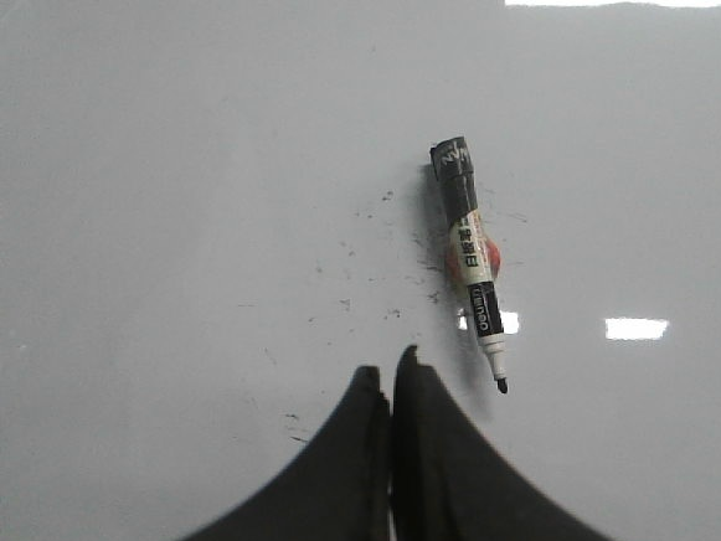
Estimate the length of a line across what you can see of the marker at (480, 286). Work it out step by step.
Physical size ~ 14.0 cm
Edges: (447, 141), (505, 392)
Apparent size = sqrt((505 - 447)**2 + (392 - 141)**2) = 258 px
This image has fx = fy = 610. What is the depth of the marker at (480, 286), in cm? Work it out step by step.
Depth = focal length * physical size / apparent size = 610 * 14.0 / 258 = 33.1 cm
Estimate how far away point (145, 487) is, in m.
0.341
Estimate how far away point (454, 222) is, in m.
0.330
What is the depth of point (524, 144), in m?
0.359
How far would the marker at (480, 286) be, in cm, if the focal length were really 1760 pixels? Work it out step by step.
Depth = focal length * physical size / apparent size = 1760 * 14.0 / 258 = 95.5 cm
